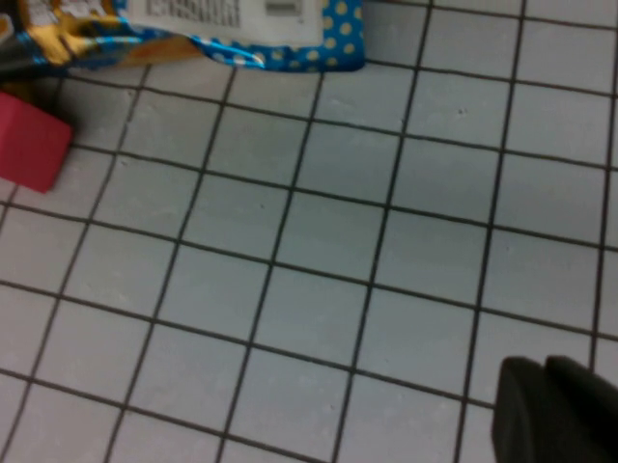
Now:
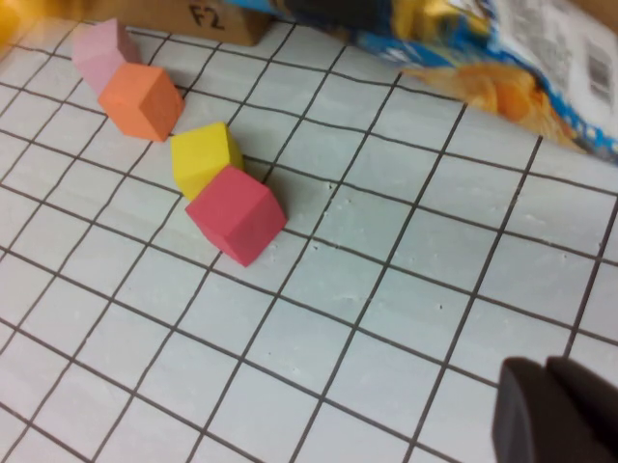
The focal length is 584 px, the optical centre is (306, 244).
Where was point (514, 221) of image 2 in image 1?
[323, 107]
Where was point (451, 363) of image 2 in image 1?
[279, 260]
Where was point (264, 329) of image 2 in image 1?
[79, 260]
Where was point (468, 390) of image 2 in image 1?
[297, 282]
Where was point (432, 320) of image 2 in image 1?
[255, 221]
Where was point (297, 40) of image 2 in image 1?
out of view
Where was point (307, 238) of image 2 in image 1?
[113, 154]
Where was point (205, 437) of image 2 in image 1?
[32, 385]
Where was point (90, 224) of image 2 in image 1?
out of view
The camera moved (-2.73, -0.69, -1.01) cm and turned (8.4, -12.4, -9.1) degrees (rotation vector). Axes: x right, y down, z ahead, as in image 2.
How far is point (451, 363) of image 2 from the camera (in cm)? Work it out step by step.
Same point in image 1: (279, 260)
Lens distortion: small
Corrected for the turn = (279, 260) rotated by (-8.4, 12.4, 9.1) degrees = (397, 353)
Disparity in x = 397 − 451 = -54 px
Pixels from centre = 397 − 306 = 91 px
Depth = (focal length × move right − pixels from centre × move ahead) ÷ disparity = (584 × (-2.73) − 91 × (-1.01)) ÷ (-54) = (-1594.32 − (-91.91)) ÷ (-54) = -1502.41 ÷ (-54) = 27.8 cm
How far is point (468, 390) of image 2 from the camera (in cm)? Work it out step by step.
Same point in image 1: (297, 282)
Lens distortion: small
Corrected for the turn = (297, 282) rotated by (-8.4, 12.4, 9.1) degrees = (413, 379)
Disparity in x = 413 − 468 = -55 px
Pixels from centre = 413 − 306 = 107 px
Depth = (focal length × move right − pixels from centre × move ahead) ÷ disparity = (584 × (-2.73) − 107 × (-1.01)) ÷ (-55) = (-1594.32 − (-108.07)) ÷ (-55) = -1486.25 ÷ (-55) = 27.0 cm
